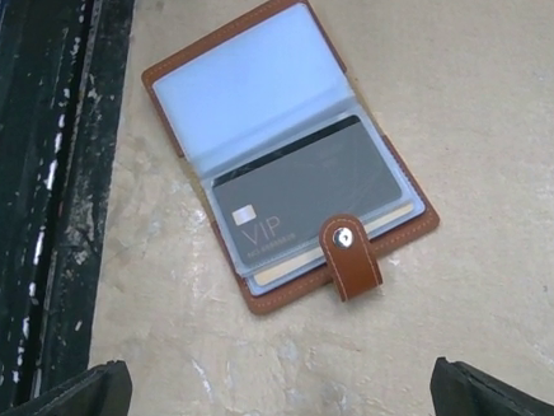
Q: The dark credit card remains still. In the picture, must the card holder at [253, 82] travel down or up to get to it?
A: down
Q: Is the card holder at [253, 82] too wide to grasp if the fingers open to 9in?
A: no
